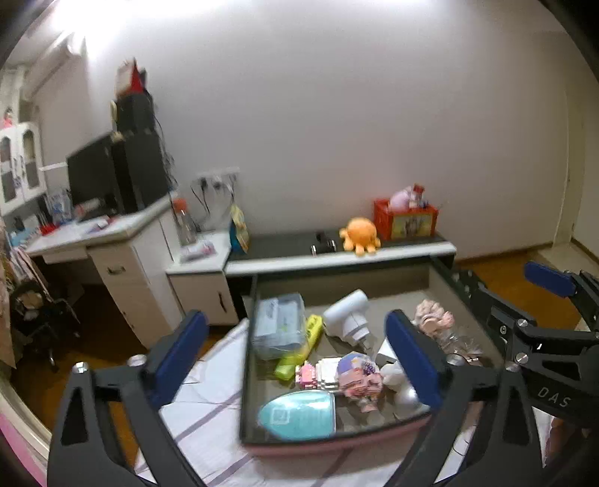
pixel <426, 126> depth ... 1029 mm
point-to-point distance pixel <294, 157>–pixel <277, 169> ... 109 mm
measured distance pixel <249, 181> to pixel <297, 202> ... 277 mm
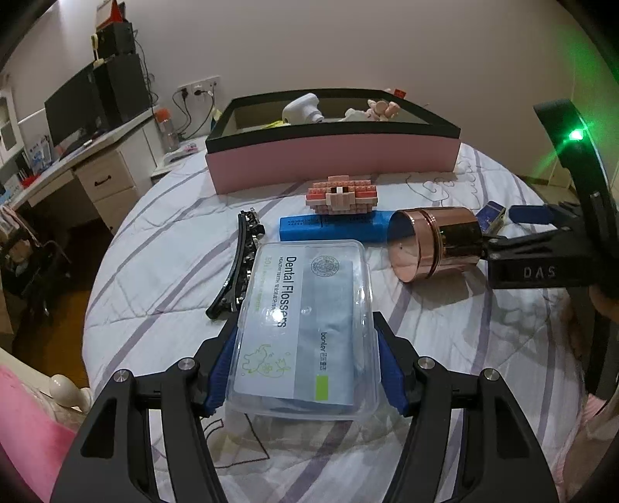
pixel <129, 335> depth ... 118 mm
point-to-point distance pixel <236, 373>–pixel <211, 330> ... 51 mm
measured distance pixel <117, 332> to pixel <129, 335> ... 13 mm
